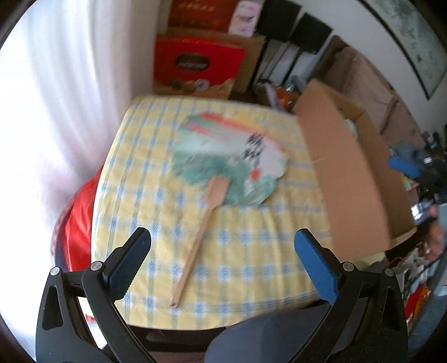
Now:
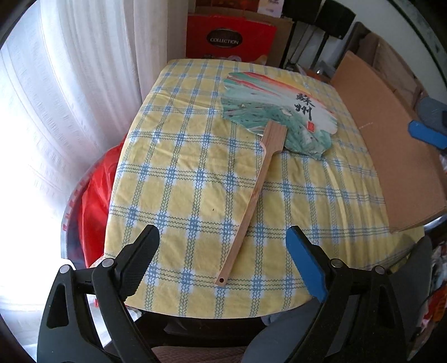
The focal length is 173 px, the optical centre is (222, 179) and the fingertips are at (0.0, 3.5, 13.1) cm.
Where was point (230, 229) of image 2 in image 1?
[178, 269]
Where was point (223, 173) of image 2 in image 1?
[172, 226]
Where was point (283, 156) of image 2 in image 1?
[223, 208]
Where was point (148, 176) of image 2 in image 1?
[117, 227]
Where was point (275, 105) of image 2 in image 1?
[221, 156]
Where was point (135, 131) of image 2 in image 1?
[104, 183]
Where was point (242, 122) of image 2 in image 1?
[190, 177]
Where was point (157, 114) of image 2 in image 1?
[121, 167]
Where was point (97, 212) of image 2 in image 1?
[79, 241]
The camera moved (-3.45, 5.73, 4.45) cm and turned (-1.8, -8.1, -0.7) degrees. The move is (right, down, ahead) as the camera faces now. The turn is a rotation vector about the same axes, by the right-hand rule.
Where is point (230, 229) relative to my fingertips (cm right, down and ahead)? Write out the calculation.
Same point in image 1: (178, 269)
Lens distortion: too large to triangulate
Depth ≈ 14.6 cm
Right of the camera = (x - centre x) × depth / focal length = (230 - 222) × 14.6 / 173 = 0.7 cm
Down from the camera = (y - centre y) × depth / focal length = (229 - 179) × 14.6 / 173 = 4.2 cm
Offset = (right, down, depth) - fingertips = (0.7, 4.2, 14.6) - (0.0, 3.5, 13.1) = (0.7, 0.7, 1.5) cm
Would closing now pinch that exact spot? maybe
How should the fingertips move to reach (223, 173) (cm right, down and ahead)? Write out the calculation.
Same point in image 1: (172, 226)
Lens distortion: too large to triangulate
Depth ≈ 16.8 cm
Right of the camera = (x - centre x) × depth / focal length = (223 - 222) × 16.8 / 173 = 0.1 cm
Down from the camera = (y - centre y) × depth / focal length = (173 - 179) × 16.8 / 173 = -0.6 cm
Offset = (right, down, depth) - fingertips = (0.1, -0.6, 16.8) - (0.0, 3.5, 13.1) = (0.1, -4.1, 3.7) cm
Would closing now pinch that exact spot? no
